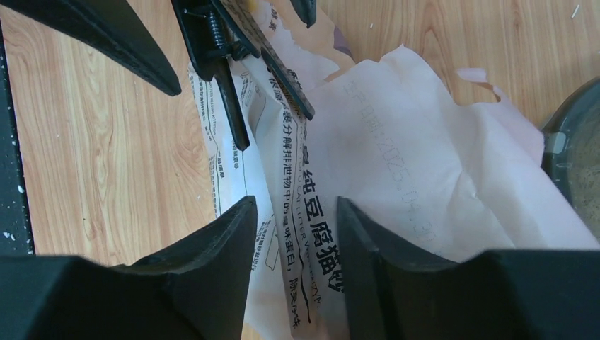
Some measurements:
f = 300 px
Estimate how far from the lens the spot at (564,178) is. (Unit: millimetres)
181 mm

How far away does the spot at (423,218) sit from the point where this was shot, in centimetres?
13.5 cm

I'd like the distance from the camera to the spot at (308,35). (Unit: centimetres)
17.3 cm

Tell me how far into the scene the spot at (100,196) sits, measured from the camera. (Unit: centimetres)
27.2 cm

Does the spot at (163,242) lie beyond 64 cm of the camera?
no

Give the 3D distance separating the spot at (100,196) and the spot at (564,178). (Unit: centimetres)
35.1 cm

